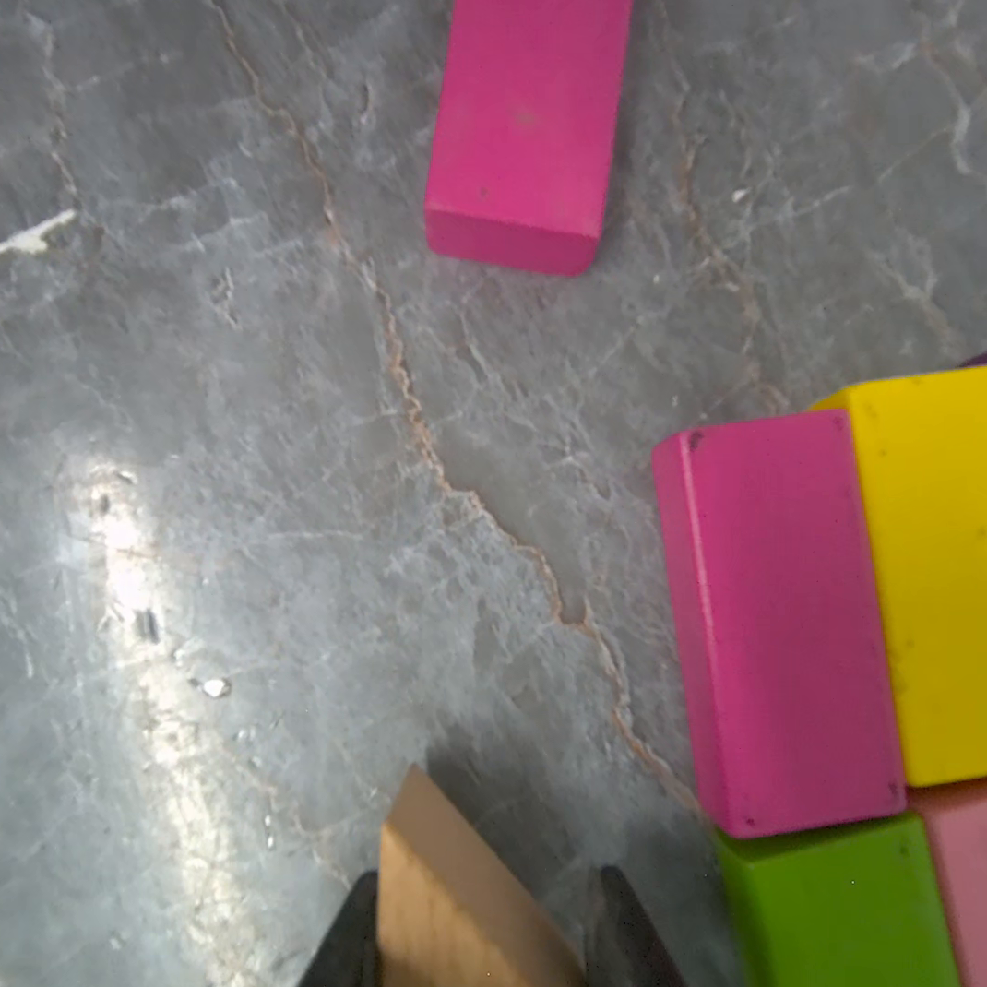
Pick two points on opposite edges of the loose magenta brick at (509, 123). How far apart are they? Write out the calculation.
True size ~ 2.8 cm
Opposite edges: (438, 113), (615, 138)
Size in the image = sqrt((615 - 438)**2 + (138 - 113)**2) = 179 px
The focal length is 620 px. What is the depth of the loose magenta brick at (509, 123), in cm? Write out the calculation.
Distance = focal length * true size / size in the image = 620 * 2.8 / 179 = 9.7 cm
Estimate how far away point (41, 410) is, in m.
0.109
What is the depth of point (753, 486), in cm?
9.8
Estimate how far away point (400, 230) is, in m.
0.112
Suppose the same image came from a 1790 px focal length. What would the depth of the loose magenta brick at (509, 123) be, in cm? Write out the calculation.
Distance = focal length * true size / size in the image = 1790 * 2.8 / 179 = 28.0 cm
